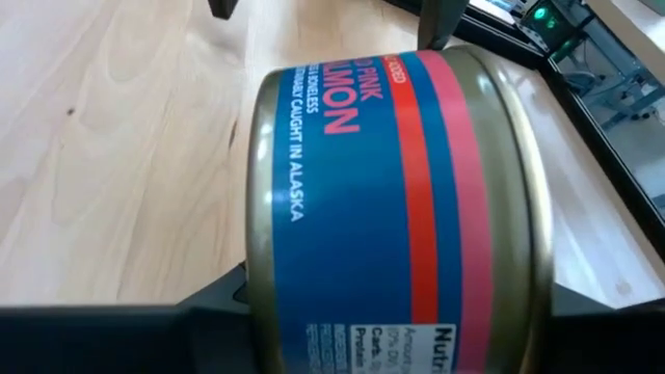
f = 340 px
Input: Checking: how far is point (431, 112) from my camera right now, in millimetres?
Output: 68 mm
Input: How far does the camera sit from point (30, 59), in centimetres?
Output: 20.0 cm
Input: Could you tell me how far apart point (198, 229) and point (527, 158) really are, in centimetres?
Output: 15.9 cm
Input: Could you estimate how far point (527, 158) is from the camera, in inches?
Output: 2.5 in
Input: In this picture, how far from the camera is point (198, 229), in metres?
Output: 0.178 m
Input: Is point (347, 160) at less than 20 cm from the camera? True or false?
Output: true
